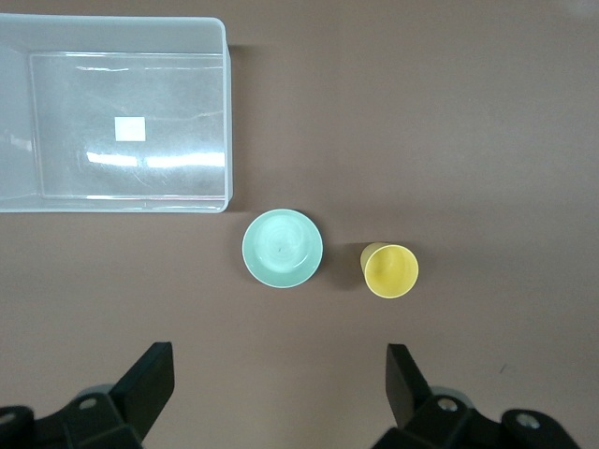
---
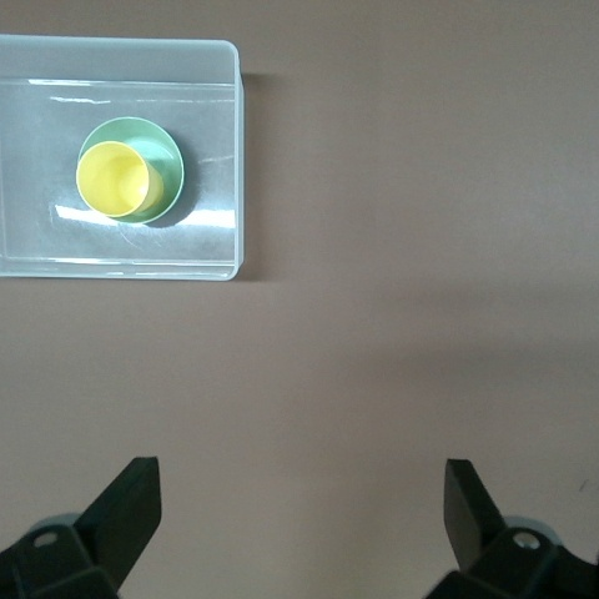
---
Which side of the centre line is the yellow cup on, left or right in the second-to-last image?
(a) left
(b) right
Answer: (b)
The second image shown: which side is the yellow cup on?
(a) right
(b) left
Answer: (b)
